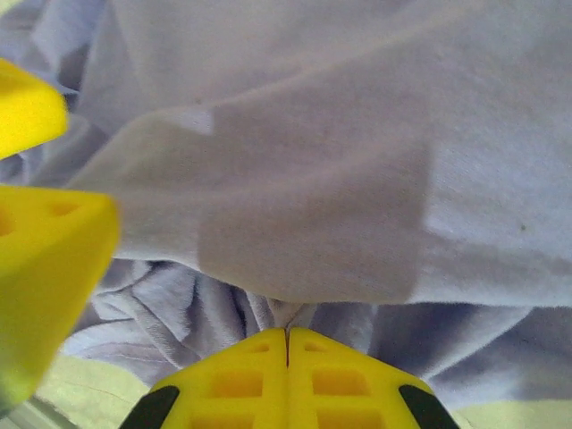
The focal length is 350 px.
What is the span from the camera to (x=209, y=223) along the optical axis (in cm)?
9.9

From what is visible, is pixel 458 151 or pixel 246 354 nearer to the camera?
pixel 246 354

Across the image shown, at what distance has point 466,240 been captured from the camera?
0.316 feet

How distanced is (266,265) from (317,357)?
0.092ft

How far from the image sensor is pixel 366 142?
0.106 m

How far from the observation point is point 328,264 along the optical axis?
0.092 m

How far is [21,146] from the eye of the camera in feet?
0.359

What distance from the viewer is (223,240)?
9.7cm

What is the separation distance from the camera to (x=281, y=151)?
4.34 inches

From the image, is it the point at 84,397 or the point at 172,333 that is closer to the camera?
the point at 172,333

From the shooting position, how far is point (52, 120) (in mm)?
110

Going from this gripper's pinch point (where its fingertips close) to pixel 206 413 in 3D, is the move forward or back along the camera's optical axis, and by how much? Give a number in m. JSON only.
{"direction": "back", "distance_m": 0.034}

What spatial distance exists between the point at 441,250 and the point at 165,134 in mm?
92

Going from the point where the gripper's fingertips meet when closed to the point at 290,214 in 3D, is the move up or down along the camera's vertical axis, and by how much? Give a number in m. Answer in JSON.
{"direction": "up", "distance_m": 0.036}

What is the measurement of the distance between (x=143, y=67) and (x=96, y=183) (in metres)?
0.100

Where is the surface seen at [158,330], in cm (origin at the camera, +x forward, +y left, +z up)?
(14.1, 5.0, -4.6)

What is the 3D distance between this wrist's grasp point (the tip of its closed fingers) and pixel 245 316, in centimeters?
4.2

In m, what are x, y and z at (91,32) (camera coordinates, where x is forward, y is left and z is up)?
(0.215, 0.118, 0.113)

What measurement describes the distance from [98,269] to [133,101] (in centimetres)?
14.5

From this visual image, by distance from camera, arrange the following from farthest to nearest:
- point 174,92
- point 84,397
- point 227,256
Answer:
point 84,397
point 174,92
point 227,256

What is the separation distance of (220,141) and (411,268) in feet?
0.227

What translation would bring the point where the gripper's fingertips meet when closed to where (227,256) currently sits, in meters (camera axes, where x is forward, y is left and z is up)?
(0.003, 0.016, 0.024)

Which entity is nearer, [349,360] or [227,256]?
[349,360]

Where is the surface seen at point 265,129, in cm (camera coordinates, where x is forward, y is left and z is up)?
(11.2, 0.5, 2.8)

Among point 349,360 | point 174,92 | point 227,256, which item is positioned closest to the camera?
point 349,360

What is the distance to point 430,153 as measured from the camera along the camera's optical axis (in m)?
0.099

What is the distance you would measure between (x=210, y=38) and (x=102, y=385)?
22.5cm
